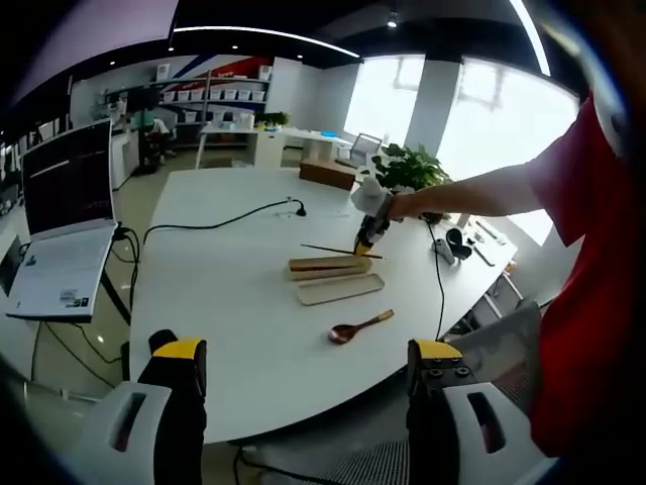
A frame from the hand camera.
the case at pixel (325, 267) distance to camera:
0.543 m.
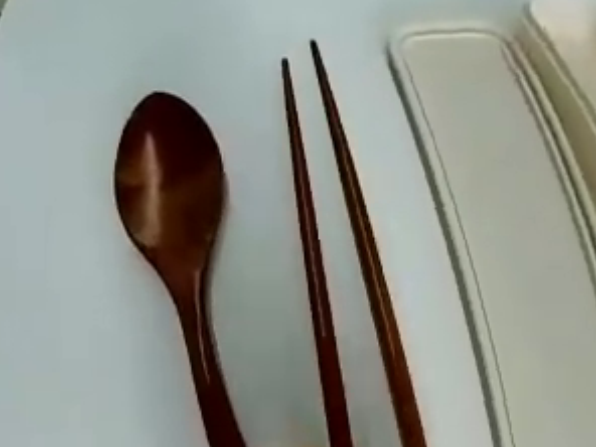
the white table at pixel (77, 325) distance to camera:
0.136 m.
